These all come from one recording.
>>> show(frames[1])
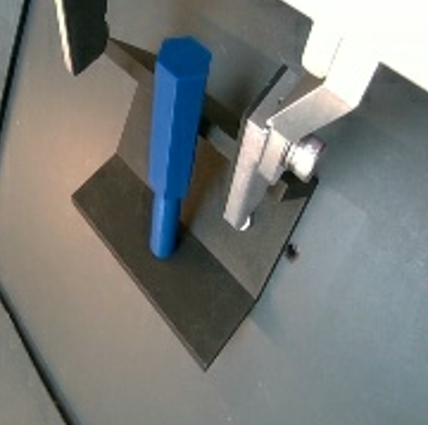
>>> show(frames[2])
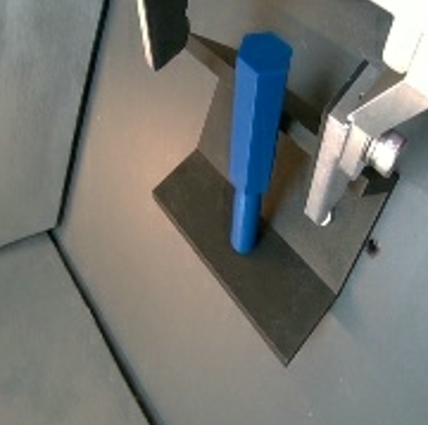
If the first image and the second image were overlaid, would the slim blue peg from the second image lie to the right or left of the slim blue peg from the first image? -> right
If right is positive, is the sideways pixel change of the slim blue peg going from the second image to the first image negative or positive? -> negative
